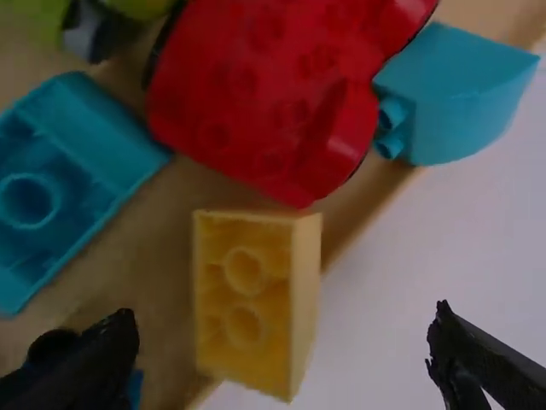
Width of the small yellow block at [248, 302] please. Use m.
0.036 m
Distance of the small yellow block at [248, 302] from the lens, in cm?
8.9 cm
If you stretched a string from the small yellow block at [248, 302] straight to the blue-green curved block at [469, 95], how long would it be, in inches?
3.2 in
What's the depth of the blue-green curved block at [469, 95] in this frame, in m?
0.089 m
